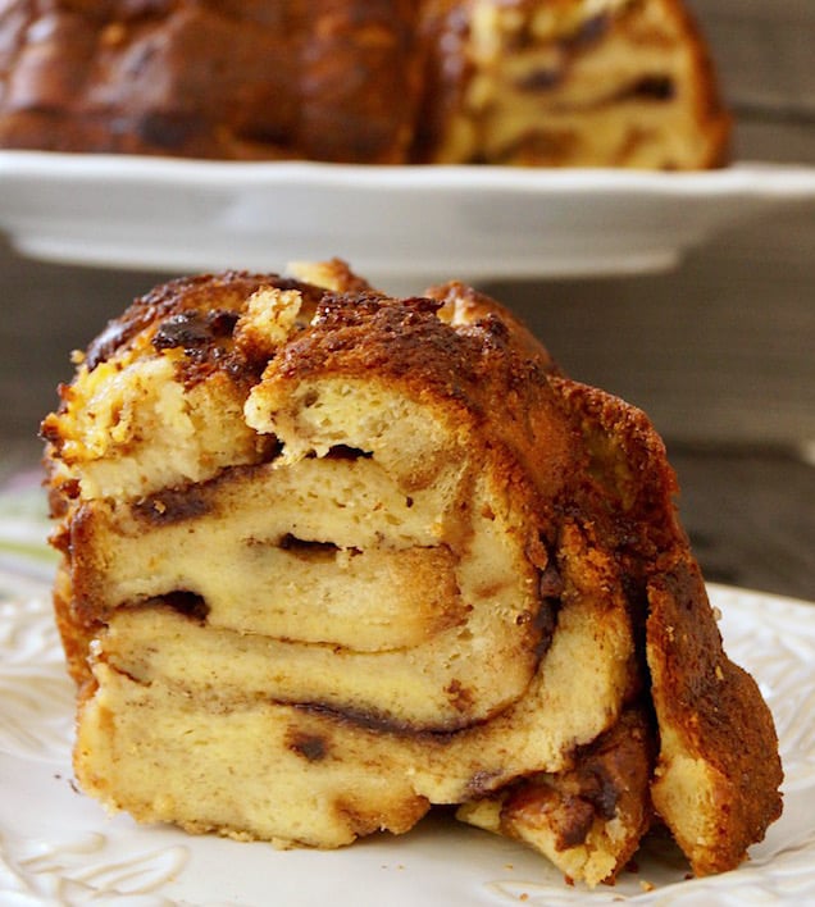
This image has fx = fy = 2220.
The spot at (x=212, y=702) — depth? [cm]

The camera is 32.4 cm from the spot at (x=212, y=702).

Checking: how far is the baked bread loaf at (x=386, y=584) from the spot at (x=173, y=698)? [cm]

Approximately 3.8 cm.

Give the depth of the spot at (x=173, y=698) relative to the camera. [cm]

Maybe 32.5 cm.

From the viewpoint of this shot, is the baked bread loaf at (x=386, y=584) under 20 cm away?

no

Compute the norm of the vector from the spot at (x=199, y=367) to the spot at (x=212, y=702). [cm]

Around 5.0 cm.

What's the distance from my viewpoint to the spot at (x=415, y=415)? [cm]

That's 30.2 cm.

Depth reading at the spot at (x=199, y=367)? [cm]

Looks like 31.2 cm.

